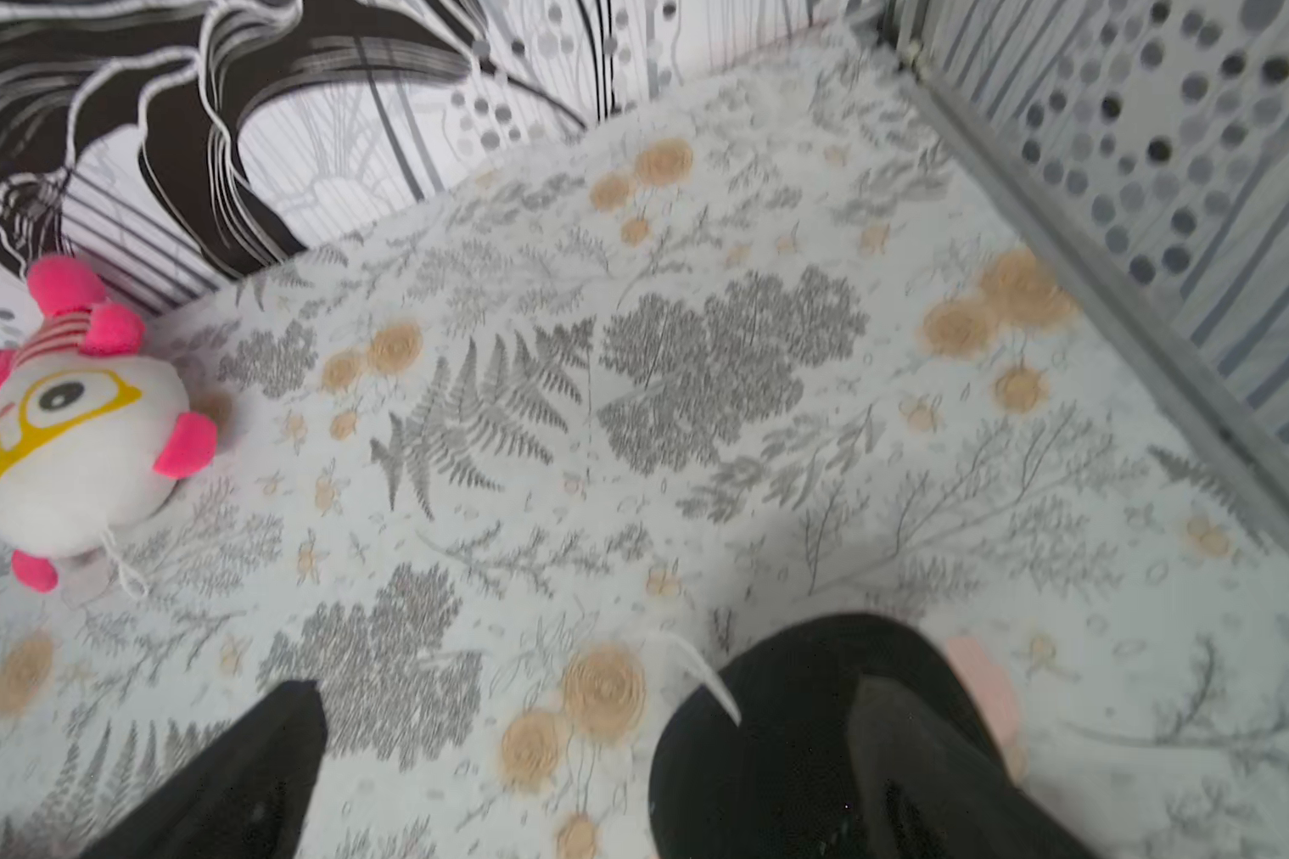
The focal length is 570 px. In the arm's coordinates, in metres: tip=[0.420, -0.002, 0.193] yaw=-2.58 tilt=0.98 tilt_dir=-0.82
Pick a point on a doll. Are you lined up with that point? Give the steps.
Doll: at (776, 743)
Spot straight below the gripper: (701, 714)
Error right in the picture ≈ 0.030 m
Error up in the picture ≈ -0.007 m
Picture right, in the arm's axes = (cos(yaw), sin(yaw)) = (cos(-2.58), sin(-2.58)) = (-0.846, -0.533)
Picture up, in the arm's axes = (-sin(yaw), cos(yaw)) = (0.533, -0.846)
Move = error right * picture right + error up * picture up = 0.030 * (-0.846, -0.533) + (-0.007) * (0.533, -0.846) = (-0.029, -0.010) m
New position = tip + move = (0.420, -0.002) + (-0.029, -0.010) = (0.391, -0.012) m
Length of the move = sqrt((-0.029)^2 + (-0.010)^2) = 0.031 m
Lined up (within 0.02 m)? 0.031 >= 0.02, so no
